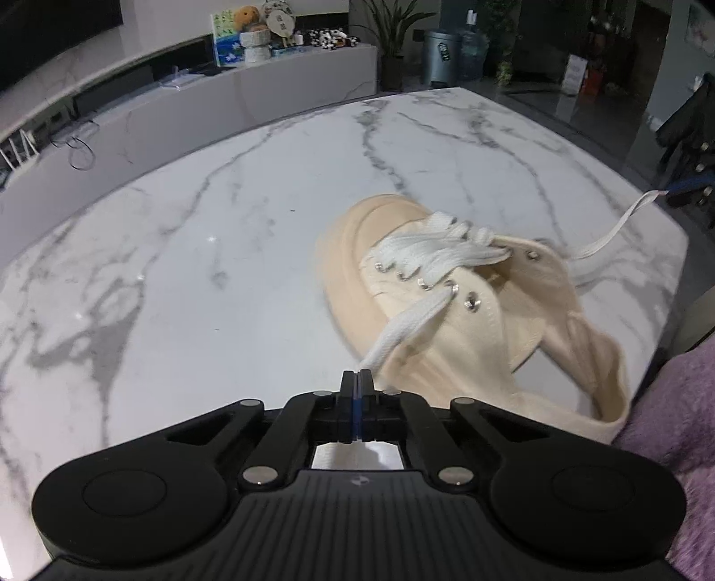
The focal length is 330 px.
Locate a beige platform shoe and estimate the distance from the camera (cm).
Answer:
(470, 307), 15.6 cm

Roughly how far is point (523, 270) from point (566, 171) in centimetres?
36.8

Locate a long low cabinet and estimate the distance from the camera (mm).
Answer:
(179, 112), 1087 mm

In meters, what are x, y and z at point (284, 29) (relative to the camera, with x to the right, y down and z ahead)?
(-0.358, -1.308, 1.197)

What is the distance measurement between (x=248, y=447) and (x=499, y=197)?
371mm

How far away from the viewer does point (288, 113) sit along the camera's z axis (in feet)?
4.67

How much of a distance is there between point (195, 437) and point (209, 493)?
2.9 centimetres

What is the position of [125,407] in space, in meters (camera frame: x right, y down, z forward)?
(-0.177, 0.082, 0.198)

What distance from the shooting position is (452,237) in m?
0.18

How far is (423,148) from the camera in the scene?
41.8 centimetres

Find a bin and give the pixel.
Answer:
(440, 55)

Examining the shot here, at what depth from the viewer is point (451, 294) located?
0.525 feet

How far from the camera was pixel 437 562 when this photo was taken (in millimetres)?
35

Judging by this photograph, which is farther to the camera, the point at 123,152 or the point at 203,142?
the point at 203,142

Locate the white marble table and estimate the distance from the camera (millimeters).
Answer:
[187,267], 282 millimeters

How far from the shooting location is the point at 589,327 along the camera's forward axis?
0.507 ft

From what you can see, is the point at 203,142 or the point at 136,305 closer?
the point at 136,305

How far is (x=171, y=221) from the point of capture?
1.065 feet

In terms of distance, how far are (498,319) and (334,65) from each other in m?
1.69

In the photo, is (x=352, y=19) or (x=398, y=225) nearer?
(x=398, y=225)

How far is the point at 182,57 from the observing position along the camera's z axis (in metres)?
1.13
